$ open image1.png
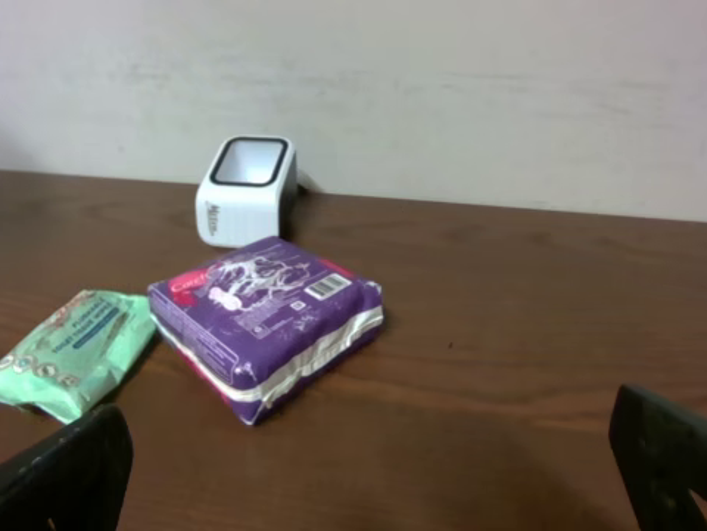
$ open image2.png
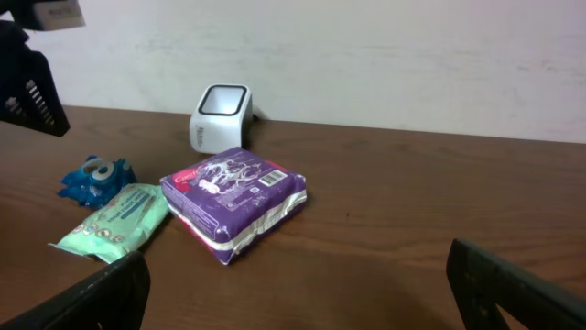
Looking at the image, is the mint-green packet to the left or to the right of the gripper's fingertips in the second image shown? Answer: left
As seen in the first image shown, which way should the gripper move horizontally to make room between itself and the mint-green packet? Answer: right
